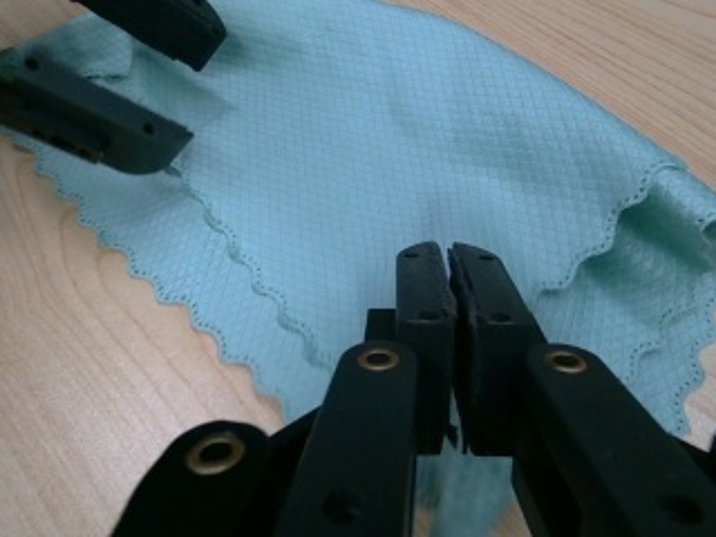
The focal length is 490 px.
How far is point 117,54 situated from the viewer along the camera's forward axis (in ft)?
0.611

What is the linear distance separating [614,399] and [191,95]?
169 millimetres

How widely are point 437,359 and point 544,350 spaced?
0.64 inches

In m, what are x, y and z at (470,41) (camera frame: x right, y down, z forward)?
(0.036, -0.073, 0.152)

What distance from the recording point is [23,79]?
11.9 cm

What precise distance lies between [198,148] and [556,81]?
0.116 m

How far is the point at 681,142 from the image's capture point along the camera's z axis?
149mm

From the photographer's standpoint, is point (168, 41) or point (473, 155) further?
point (168, 41)

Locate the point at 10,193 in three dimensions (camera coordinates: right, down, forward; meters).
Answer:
(-0.113, -0.024, 0.169)

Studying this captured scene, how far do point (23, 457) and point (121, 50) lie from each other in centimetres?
13.9

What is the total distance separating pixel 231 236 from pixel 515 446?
10.7 centimetres

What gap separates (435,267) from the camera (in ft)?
0.302

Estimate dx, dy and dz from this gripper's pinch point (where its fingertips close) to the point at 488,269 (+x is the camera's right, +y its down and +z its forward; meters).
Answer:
(0.005, -0.006, -0.021)

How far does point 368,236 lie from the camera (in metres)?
0.146

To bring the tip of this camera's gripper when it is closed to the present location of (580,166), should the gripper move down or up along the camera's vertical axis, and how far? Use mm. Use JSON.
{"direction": "up", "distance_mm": 31}

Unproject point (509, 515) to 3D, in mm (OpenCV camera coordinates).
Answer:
(30, 50, 95)

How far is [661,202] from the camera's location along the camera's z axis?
99 mm

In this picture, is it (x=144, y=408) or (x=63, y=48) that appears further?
(x=63, y=48)

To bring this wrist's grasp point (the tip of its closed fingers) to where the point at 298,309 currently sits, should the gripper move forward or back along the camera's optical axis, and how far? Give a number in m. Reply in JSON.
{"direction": "forward", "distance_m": 0.028}

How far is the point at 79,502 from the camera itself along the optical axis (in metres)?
0.125

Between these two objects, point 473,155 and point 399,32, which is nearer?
point 473,155

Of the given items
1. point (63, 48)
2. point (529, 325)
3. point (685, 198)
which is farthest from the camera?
point (63, 48)

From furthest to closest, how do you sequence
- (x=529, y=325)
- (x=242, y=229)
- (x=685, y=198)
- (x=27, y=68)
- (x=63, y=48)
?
(x=63, y=48)
(x=242, y=229)
(x=27, y=68)
(x=685, y=198)
(x=529, y=325)

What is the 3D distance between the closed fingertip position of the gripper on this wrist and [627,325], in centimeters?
4.6

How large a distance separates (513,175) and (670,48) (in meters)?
0.098

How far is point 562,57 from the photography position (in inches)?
6.69

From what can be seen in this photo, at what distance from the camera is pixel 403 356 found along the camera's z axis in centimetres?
7.0
